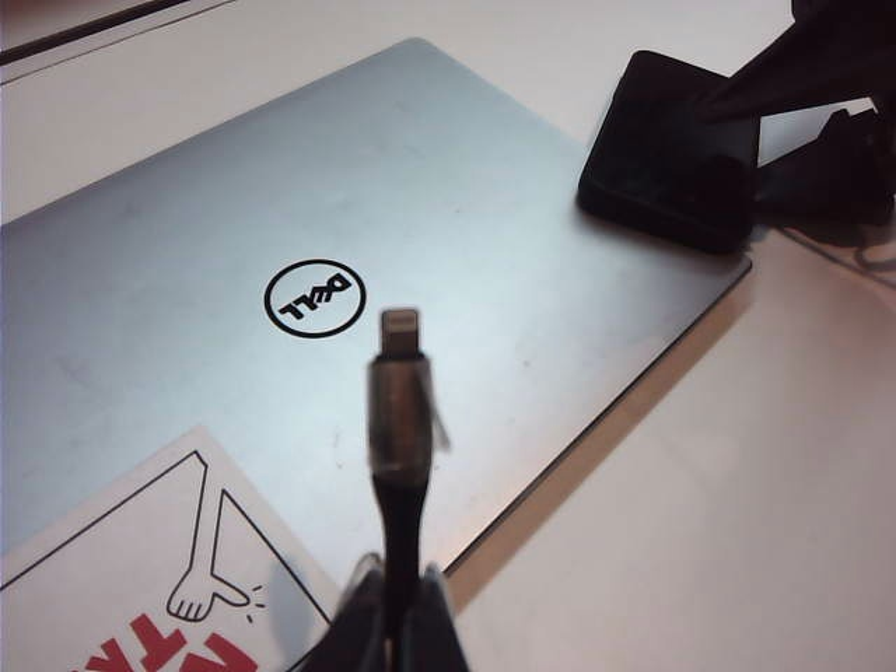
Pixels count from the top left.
Query: Suppose the silver laptop gets bumped rightward in the photo. Does that move it toward the centre?
Result: yes
Query: Of two statements, 'the silver laptop is left of the centre' and 'the silver laptop is right of the centre', which is false, the first or the second?
Result: the second
